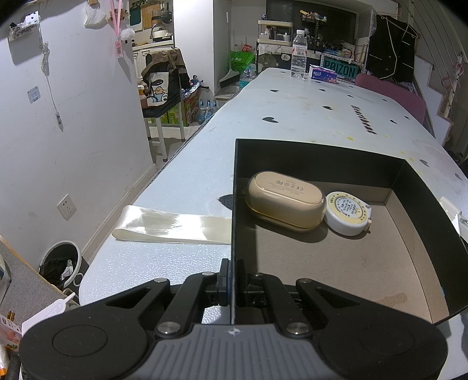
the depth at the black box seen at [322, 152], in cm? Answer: Roughly 19.2cm.
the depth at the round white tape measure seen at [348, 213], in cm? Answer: Roughly 19.2cm.
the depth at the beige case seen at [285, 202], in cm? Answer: Roughly 17.6cm.
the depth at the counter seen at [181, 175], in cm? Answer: Roughly 26.0cm.
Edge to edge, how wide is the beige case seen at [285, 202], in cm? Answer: Roughly 4.5cm.
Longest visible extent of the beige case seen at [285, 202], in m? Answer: Roughly 0.072m.
